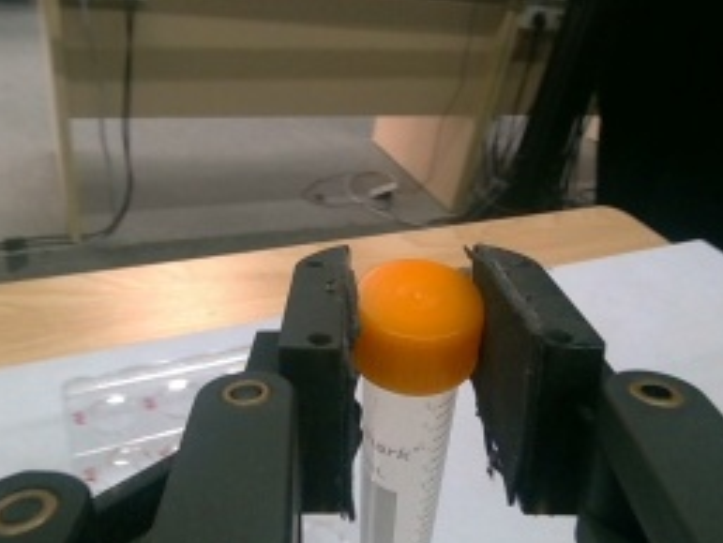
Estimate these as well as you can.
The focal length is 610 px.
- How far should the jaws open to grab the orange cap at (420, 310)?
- In reality, the orange cap at (420, 310) is 0.7 inches wide.
